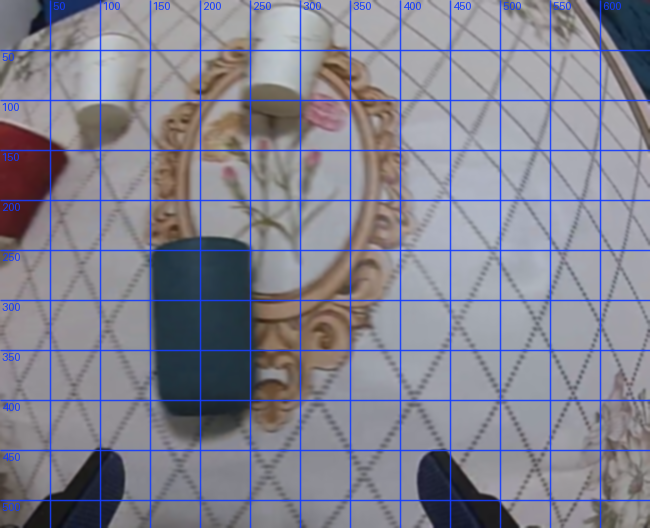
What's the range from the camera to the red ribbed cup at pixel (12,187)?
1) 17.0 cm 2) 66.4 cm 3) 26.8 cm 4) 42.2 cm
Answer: 3
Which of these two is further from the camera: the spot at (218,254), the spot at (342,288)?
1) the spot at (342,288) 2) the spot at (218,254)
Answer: 1
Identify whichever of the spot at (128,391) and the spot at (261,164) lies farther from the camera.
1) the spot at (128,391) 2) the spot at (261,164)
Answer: 2
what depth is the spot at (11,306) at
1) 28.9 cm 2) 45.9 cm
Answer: 1
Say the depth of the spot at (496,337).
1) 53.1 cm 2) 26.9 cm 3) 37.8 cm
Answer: 2
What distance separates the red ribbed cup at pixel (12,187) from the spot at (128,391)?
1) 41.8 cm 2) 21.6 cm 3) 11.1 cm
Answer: 2
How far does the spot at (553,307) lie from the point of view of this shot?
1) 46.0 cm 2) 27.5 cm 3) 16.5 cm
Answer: 2
